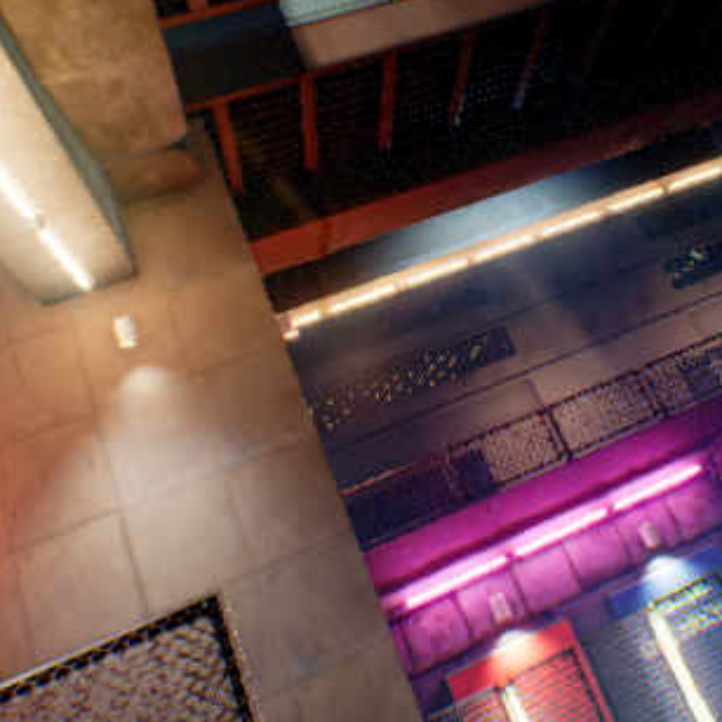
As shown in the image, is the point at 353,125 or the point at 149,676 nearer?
the point at 149,676

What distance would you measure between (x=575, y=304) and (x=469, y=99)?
78.9 feet

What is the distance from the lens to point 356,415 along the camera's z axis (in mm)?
38461

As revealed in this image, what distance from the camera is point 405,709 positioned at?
11129 mm

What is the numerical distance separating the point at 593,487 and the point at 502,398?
2210cm

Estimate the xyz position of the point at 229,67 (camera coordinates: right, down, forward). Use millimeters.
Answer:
(-2463, -5572, 13554)

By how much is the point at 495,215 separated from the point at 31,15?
1737cm

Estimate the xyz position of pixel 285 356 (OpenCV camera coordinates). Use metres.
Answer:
(-1.17, -0.16, 12.21)

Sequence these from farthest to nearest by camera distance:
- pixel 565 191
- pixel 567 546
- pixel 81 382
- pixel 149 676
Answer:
1. pixel 565 191
2. pixel 567 546
3. pixel 81 382
4. pixel 149 676

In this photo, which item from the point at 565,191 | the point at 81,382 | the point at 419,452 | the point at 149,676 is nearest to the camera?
the point at 149,676

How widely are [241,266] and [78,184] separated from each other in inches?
145

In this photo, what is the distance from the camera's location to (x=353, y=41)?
45.4ft

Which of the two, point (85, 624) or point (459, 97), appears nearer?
point (85, 624)

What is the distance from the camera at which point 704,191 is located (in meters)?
41.5

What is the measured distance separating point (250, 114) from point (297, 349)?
2475cm

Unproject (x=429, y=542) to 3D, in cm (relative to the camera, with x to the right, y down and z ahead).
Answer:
(142, 347, 1584)

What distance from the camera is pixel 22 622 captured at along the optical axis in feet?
36.6

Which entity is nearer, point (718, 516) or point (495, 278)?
point (718, 516)

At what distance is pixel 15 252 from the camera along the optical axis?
10.2 meters

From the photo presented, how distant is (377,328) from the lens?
39589 mm

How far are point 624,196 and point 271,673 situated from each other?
61.3 ft

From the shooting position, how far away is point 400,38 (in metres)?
13.9

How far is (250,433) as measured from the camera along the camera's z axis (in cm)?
1189
